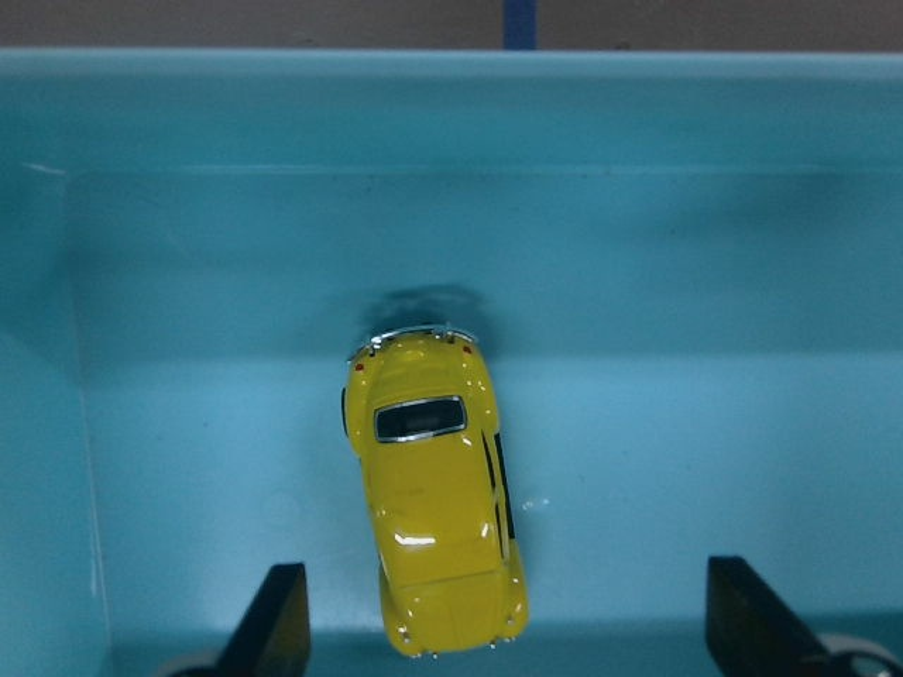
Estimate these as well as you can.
Centering the claw on the car at (418,395) means moving it 0.02 m left and 0.04 m up.
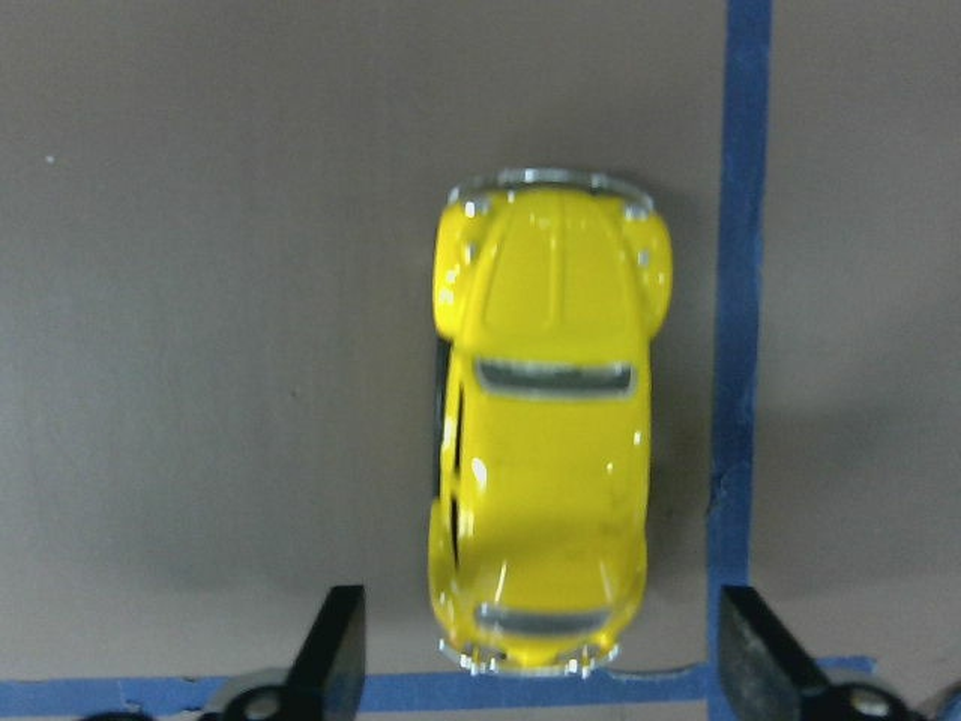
Centering the claw on the car at (551,256) means moving it 0.00 m right and 0.08 m up.
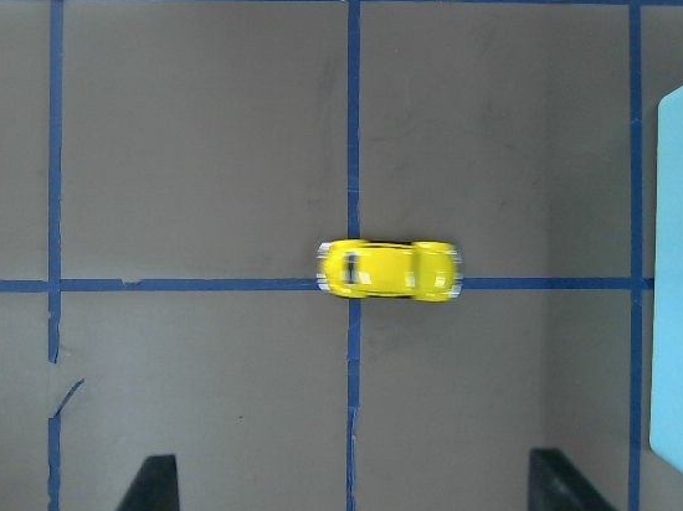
Centering the claw on the car at (421,269) means moving it 0.08 m right and 0.02 m up.
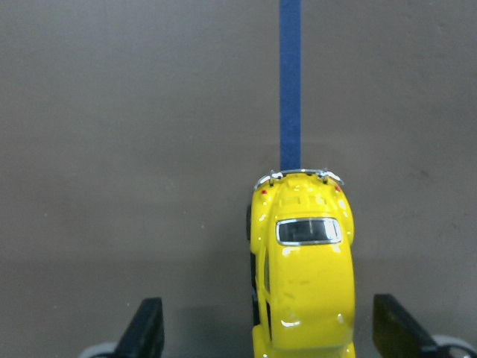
Centering the claw on the car at (300,224) means moving it 0.01 m right and 0.04 m up.
